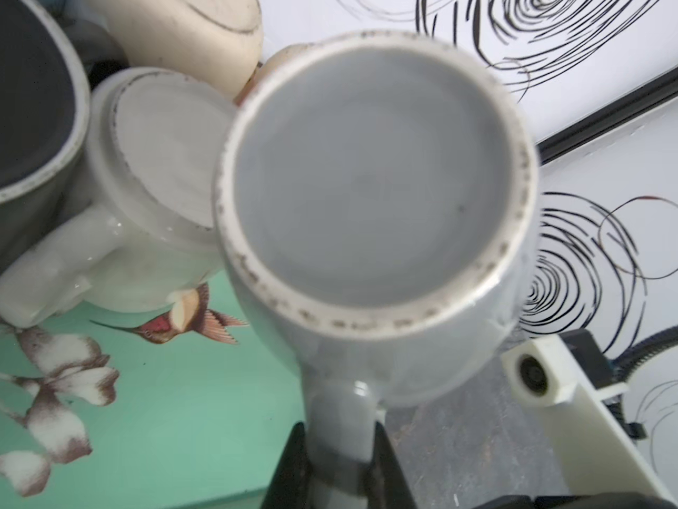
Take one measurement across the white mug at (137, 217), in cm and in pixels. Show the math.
Physical span: about 10.7 cm
Endpoints: (93, 303), (206, 85)
Span in the image = sqrt((206 - 93)^2 + (303 - 85)^2) = 246 px
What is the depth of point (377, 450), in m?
0.078
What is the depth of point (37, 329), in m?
0.151
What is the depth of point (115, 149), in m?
0.119
